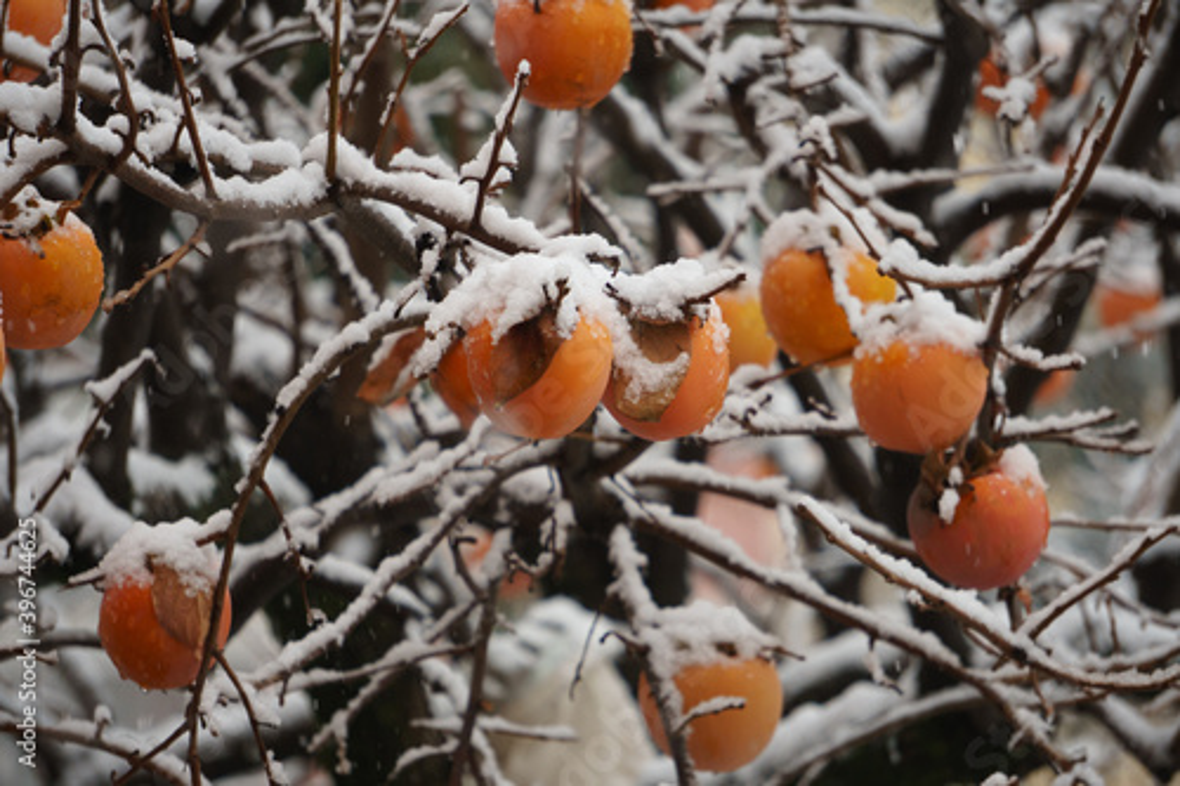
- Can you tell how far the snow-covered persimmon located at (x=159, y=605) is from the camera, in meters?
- The camera is 0.889 meters from the snow-covered persimmon located at (x=159, y=605).
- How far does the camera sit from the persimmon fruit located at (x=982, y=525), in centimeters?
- Estimated at 92.6 centimeters.
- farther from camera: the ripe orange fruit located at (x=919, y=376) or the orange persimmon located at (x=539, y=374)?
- The ripe orange fruit sits farther back.
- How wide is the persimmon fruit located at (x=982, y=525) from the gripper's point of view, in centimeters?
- That'd be about 7.6 centimeters.
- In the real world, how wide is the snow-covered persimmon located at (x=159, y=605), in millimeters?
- It measures about 66 millimeters.
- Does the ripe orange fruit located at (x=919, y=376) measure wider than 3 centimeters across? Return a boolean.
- True
